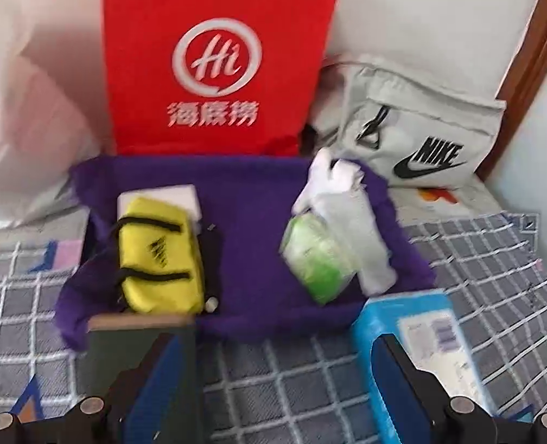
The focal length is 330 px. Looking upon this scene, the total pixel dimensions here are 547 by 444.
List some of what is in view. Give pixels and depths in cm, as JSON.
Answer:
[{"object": "purple tray", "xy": [250, 223], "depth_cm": 36.2}, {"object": "green tissue pack", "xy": [315, 264], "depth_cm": 29.6}, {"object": "yellow pouch", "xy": [157, 255], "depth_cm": 25.8}, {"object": "checked bedcover", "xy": [526, 288], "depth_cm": 39.0}]

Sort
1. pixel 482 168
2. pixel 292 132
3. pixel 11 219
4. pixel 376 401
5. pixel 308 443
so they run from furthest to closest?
pixel 482 168 > pixel 292 132 > pixel 11 219 > pixel 376 401 > pixel 308 443

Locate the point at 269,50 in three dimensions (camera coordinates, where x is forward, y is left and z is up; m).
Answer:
(0.309, 0.004, 0.175)

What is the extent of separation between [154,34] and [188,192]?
6.57 inches

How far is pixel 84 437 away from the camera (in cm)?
5.6

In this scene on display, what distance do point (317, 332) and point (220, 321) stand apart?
0.092 meters

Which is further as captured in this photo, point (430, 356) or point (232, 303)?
point (232, 303)

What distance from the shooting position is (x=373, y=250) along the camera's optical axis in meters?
0.316

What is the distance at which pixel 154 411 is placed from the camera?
81 millimetres

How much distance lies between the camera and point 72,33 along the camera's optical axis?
1.020ft

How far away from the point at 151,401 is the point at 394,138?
42.1cm

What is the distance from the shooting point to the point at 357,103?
40.2 cm

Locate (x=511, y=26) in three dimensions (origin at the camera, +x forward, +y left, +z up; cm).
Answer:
(45.1, -46.5, 40.4)

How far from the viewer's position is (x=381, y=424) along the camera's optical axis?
0.752 feet

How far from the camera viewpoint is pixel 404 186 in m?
0.474

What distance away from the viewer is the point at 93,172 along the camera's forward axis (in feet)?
1.052

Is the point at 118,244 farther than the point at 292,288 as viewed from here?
No

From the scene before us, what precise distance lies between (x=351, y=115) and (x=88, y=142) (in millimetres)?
325
